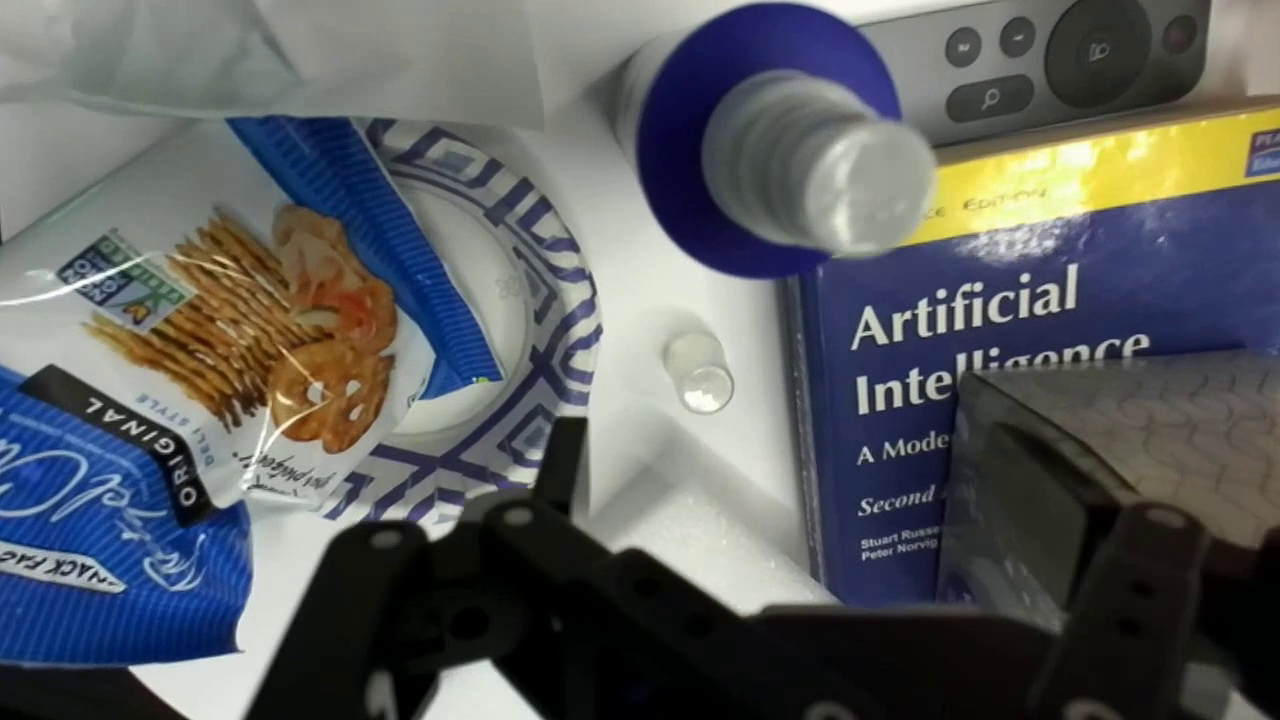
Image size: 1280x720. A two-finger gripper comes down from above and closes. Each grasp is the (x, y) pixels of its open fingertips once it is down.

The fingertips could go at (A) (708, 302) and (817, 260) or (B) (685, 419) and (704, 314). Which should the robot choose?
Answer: B

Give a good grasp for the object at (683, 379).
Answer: [[644, 387], [747, 342]]

